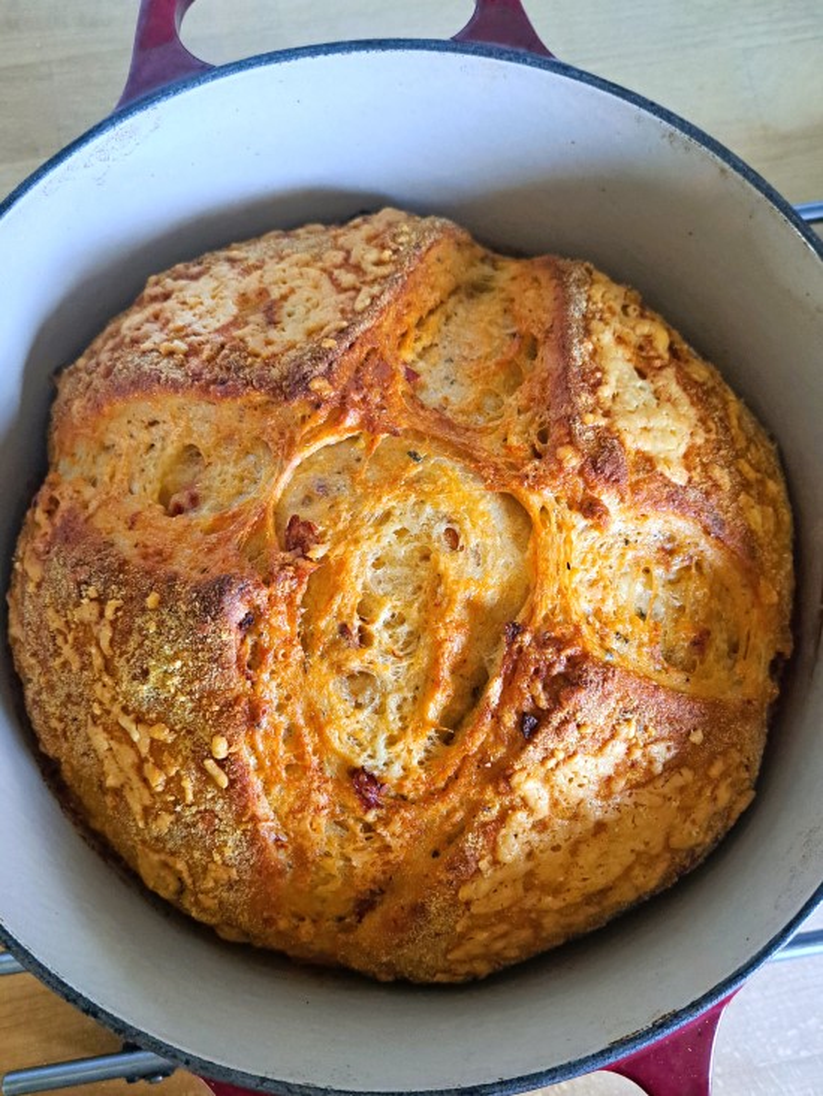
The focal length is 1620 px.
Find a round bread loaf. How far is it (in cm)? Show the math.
Pixel: (404, 598)
Edges: (51, 467), (763, 730)
Span in the image = sqrt((763 - 51)^2 + (730 - 467)^2) = 759 px
Physical span: about 21.5 cm
Depth = focal length * physical span / span in the image = 1620 * 21.5 / 759 = 45.9 cm
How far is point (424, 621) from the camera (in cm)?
45.0
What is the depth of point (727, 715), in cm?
46.1
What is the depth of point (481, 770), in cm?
44.5
